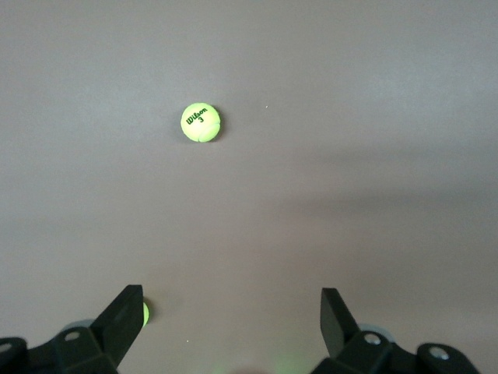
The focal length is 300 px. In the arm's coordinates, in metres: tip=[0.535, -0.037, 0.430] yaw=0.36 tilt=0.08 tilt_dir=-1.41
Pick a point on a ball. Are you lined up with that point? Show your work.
Ball: pixel (201, 123)
Going straight down, the gripper lands at: (249, 184)
Offset right in the picture ≈ -0.079 m
Offset up in the picture ≈ 0.116 m
Picture right, in the arm's axes = (cos(yaw), sin(yaw)) = (cos(0.36), sin(0.36)) = (0.936, 0.352)
Picture up, in the arm's axes = (-sin(yaw), cos(yaw)) = (-0.352, 0.936)
Move = offset right · picture right + offset up · picture up = -0.079 · (0.936, 0.352) + 0.116 · (-0.352, 0.936) = (-0.115, 0.081) m
Goal = tip + move = (0.535, -0.037) + (-0.115, 0.081) = (0.420, 0.044) m
Distance to move = √((-0.115)² + 0.081²) = 0.141 m
Lined up (within 0.02 m)? 0.141 ≥ 0.02, so no
